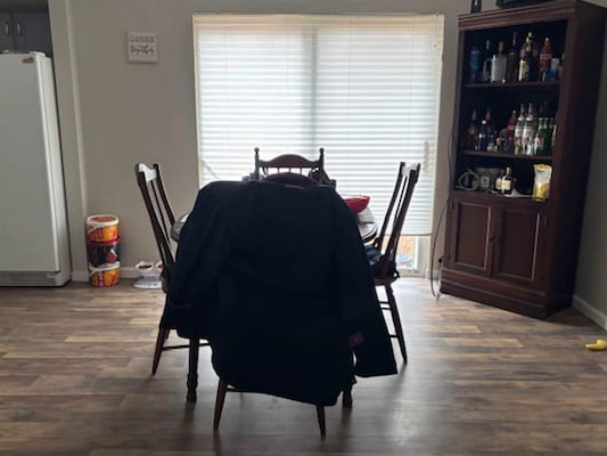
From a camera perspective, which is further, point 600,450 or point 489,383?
point 489,383

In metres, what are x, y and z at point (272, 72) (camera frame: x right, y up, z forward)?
(-0.22, 1.11, 3.72)

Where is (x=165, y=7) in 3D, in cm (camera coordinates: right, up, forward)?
(-97, 154, 363)

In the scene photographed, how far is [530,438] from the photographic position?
2026 mm

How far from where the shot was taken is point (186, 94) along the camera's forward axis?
375cm

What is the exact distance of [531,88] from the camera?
347 cm

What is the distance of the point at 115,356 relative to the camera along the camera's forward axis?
2.68 metres

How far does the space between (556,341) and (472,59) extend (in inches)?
72.0

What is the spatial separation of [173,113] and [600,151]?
284 cm

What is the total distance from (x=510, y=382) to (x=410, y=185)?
105 cm

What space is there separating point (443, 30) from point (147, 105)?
7.16 ft

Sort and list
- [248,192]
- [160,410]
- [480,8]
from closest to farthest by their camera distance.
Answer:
[248,192], [160,410], [480,8]

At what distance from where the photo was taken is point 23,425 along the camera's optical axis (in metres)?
2.06

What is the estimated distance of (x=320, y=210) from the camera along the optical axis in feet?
5.62

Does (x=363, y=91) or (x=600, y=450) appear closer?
(x=600, y=450)

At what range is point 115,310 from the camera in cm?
331

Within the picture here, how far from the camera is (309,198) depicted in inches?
67.3

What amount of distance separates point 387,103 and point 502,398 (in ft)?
7.33

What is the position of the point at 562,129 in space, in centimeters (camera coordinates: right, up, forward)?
(150, 57, 304)

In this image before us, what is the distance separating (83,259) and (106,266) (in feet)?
0.82

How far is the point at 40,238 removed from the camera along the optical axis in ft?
11.9

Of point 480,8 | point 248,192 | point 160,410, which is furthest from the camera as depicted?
point 480,8

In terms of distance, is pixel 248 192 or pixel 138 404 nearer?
pixel 248 192
